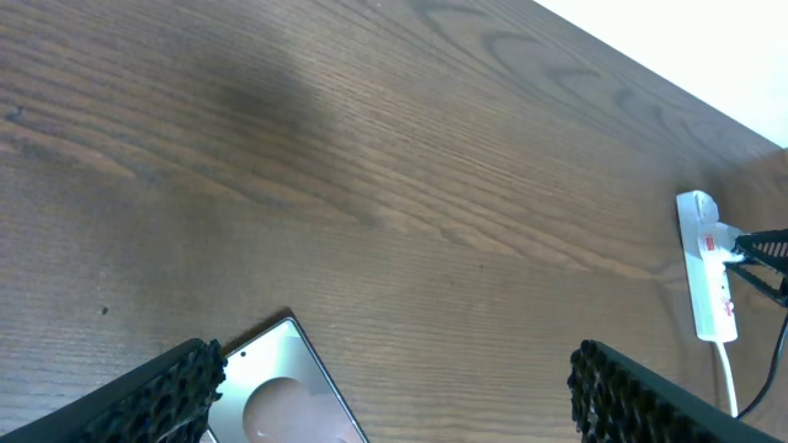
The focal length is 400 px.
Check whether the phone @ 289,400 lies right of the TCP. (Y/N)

N

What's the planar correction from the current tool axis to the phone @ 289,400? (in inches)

Left by 2.9 in / down by 6.3 in.

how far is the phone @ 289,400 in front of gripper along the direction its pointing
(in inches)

About 4.8 in.

